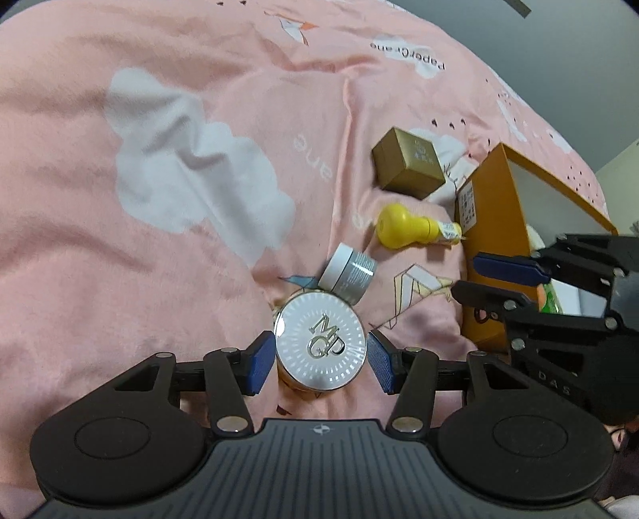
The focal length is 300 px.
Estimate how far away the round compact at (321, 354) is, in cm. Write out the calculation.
Real size ≈ 7.4 cm
Edge pixels: (314, 291), (326, 390)
Size in the image = √((326 − 314)² + (390 − 291)²) = 100 px
Depth = focal length × real size ÷ size in the image = 300 × 7.4 ÷ 100 = 22.2 cm
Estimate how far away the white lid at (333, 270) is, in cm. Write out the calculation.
Real size ≈ 3.8 cm
Edge pixels: (323, 288), (347, 246)
Size in the image = √((347 − 323)² + (288 − 246)²) = 48 px
Depth = focal length × real size ÷ size in the image = 300 × 3.8 ÷ 48 = 23.8 cm
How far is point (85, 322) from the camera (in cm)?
8.0
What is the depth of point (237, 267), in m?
0.17
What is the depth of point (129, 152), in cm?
12.4
